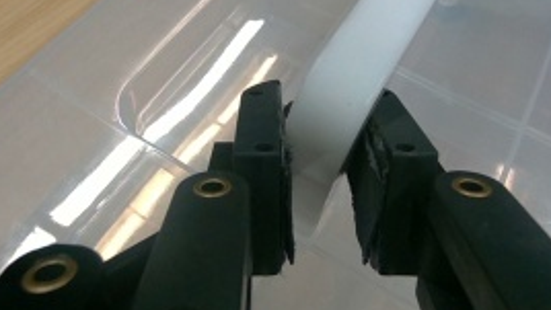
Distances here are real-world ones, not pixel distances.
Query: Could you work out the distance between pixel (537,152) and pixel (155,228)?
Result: Approx. 276 mm.
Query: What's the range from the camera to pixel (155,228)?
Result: Approx. 293 mm.
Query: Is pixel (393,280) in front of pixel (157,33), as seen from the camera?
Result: Yes.
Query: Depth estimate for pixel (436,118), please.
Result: Approx. 334 mm.
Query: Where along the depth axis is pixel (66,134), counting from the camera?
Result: Approx. 321 mm.
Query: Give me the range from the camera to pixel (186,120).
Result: Approx. 329 mm.
